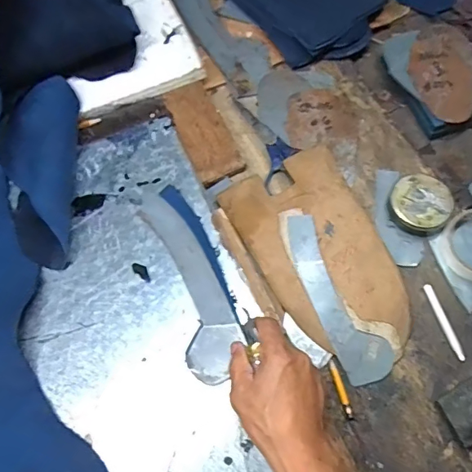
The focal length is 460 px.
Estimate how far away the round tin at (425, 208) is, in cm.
57.1
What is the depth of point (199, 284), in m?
0.502
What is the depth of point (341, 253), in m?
0.540
